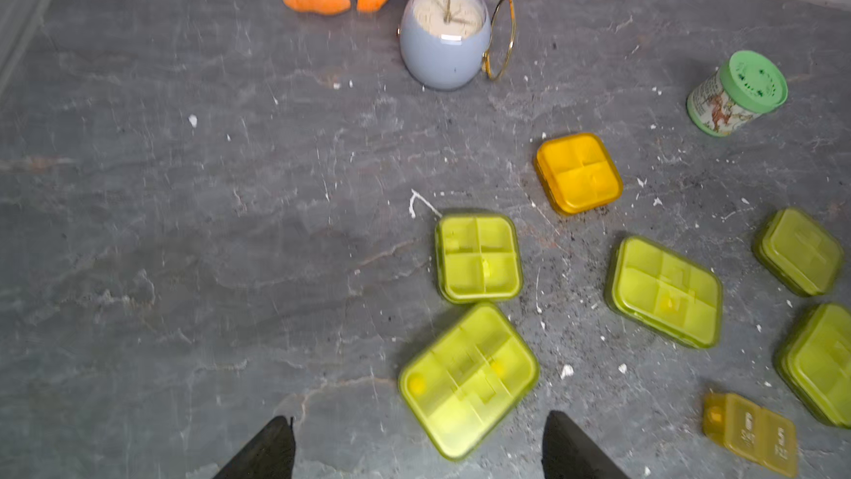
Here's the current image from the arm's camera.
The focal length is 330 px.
**Question:** Would it be wrong to deny that the smaller pillbox near (479,259) is to the left of the worktop near (154,226), from the camera's perspective?
**Answer:** No.

**Question:** To line the worktop near (154,226) up vertically with the six-cell pillbox near (469,379) in the picture, must the worktop near (154,226) slide to the left?
**Answer:** No.

**Question:** Sorting by position in the frame with the highest in the image listed first, which of the six-cell pillbox near (469,379) or the worktop near (154,226) comes first?
**Answer:** The worktop.

